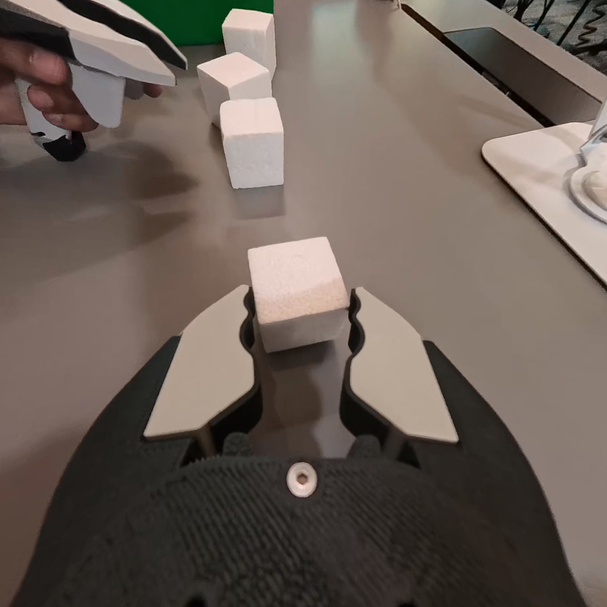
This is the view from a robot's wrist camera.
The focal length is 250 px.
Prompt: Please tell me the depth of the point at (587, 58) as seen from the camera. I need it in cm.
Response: About 190.8 cm from the camera.

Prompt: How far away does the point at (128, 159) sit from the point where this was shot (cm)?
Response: Close to 25.1 cm.

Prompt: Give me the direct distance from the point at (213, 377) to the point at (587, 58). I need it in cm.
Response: It's about 338.4 cm.

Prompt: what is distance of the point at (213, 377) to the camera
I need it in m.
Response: It's about 0.076 m away.

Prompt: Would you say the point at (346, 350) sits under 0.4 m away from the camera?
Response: yes

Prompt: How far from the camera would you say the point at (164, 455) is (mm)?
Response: Depth: 58 mm.

